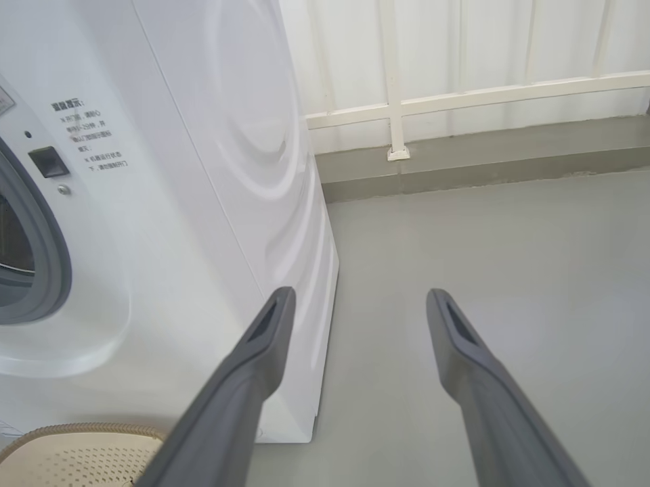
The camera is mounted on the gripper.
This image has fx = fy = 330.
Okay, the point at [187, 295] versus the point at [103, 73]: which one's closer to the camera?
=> the point at [103, 73]
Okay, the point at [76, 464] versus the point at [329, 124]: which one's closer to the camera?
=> the point at [76, 464]
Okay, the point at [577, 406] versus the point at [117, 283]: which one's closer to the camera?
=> the point at [117, 283]
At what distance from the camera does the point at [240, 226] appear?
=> 30.5 centimetres
